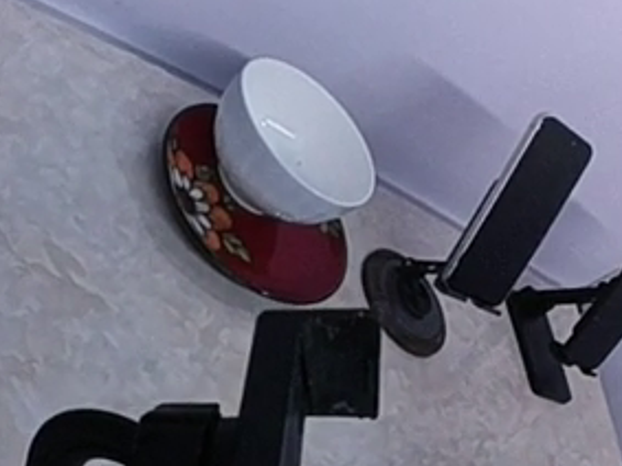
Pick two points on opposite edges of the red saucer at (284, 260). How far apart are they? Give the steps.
Actual size ≈ 14.9 cm
Edges: (165, 140), (329, 293)
Size in the image = √((329 − 165)² + (293 − 140)²) = 224 px
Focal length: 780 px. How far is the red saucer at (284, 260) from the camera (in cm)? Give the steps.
Distance from the camera = focal length × actual size ÷ size in the image = 780 × 14.9 ÷ 224 = 51.9 cm
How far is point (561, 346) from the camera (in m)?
0.679
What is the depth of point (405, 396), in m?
0.554
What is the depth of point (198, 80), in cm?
59.5
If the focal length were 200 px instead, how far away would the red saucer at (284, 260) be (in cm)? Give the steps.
Distance from the camera = focal length × actual size ÷ size in the image = 200 × 14.9 ÷ 224 = 13.3 cm
